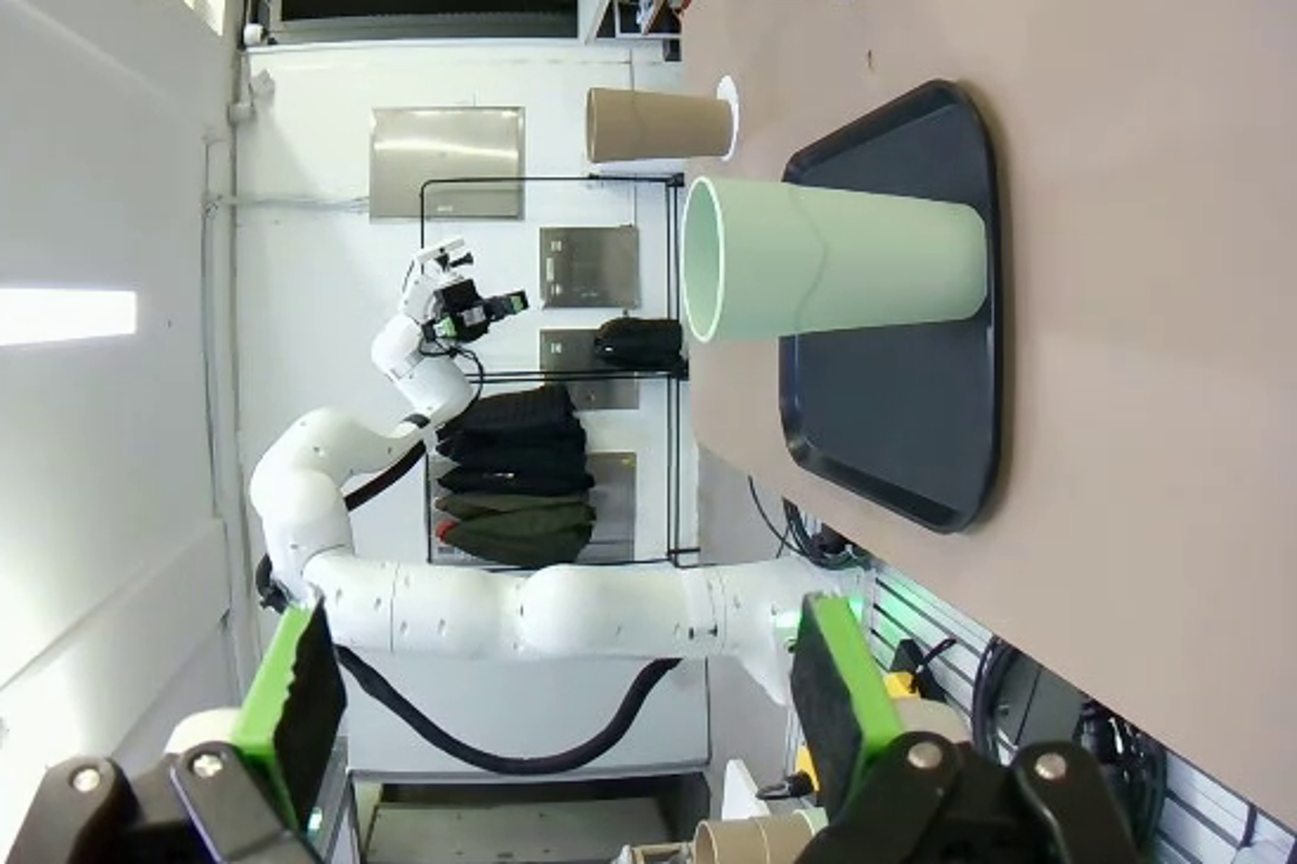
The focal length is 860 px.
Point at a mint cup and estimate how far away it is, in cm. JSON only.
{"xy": [784, 259], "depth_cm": 39.9}
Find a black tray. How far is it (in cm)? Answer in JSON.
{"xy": [888, 410], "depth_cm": 55.2}
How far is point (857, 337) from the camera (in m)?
0.60
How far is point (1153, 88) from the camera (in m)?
0.28
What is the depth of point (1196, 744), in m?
0.25
